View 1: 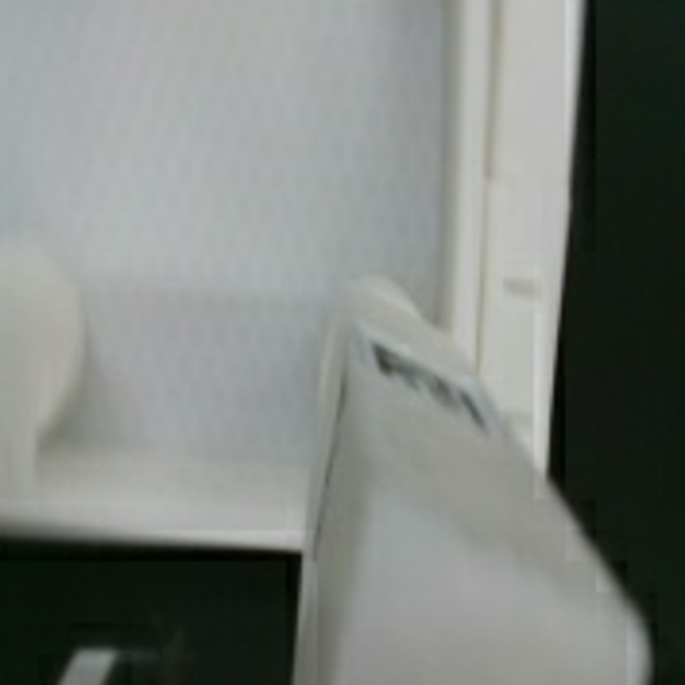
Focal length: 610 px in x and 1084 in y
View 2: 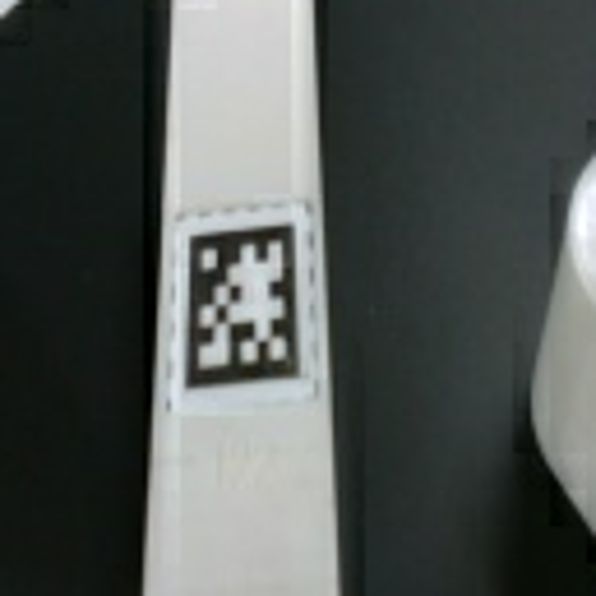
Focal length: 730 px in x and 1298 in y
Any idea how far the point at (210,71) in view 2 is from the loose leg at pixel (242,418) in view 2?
4.8 centimetres
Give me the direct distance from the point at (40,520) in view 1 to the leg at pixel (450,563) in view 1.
13.9 centimetres
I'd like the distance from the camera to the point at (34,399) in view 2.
16.1 centimetres
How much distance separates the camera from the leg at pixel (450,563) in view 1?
6.3 centimetres
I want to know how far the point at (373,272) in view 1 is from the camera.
18.9 centimetres
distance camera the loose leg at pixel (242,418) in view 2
11.9 centimetres
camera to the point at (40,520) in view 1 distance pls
16.7 centimetres
